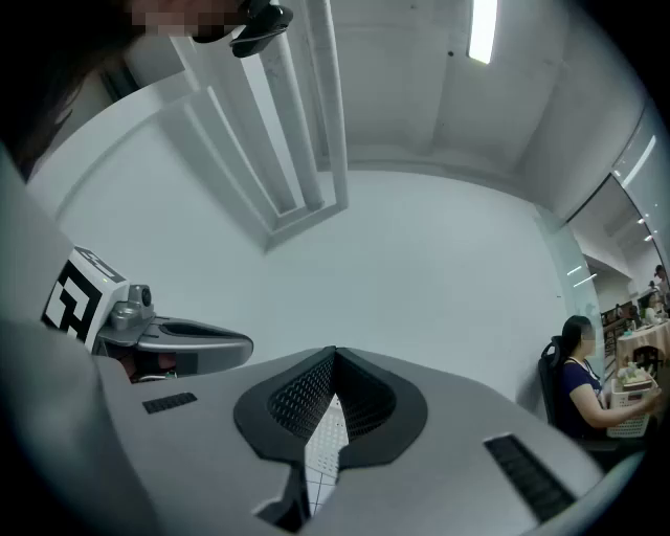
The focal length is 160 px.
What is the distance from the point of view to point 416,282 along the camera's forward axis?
0.80 m

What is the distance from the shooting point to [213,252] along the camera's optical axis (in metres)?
0.61

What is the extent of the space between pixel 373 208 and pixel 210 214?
0.97m

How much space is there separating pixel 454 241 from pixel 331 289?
0.85 m

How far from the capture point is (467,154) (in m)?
1.54

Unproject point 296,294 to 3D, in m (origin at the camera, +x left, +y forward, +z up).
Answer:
(0.215, 0.838, -0.149)

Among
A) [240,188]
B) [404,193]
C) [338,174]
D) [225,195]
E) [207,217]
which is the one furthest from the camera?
[404,193]

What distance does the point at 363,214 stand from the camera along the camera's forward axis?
1.04 meters

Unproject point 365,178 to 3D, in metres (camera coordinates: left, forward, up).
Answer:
(-0.251, 1.224, 0.753)

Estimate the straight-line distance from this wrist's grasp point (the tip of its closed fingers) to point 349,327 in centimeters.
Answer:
68.1

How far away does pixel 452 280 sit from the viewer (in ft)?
2.57

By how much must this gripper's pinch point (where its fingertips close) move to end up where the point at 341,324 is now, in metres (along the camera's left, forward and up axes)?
(-0.034, 0.643, -0.226)

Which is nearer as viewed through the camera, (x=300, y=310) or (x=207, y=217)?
(x=207, y=217)

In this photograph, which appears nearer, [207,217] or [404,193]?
[207,217]

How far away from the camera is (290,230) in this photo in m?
1.04

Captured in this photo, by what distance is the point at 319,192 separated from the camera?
1.02m

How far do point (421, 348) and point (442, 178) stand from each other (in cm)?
142.4

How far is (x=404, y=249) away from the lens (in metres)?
0.89

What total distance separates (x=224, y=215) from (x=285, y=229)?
43.6 cm

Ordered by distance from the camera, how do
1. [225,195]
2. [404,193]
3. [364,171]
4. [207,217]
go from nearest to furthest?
[207,217] < [225,195] < [404,193] < [364,171]

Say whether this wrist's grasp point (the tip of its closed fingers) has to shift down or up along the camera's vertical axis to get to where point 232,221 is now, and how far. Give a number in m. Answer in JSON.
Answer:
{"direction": "up", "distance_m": 0.292}

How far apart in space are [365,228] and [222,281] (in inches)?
34.10

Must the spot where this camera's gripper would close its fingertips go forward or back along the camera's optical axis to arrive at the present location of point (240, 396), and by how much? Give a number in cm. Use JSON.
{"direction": "back", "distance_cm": 5.6}

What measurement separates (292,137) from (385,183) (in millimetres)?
808

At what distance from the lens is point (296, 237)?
3.321ft

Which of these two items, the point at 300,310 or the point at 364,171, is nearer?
the point at 300,310

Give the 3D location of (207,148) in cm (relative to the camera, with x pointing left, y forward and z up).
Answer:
(57.1, 48.4, 53.1)
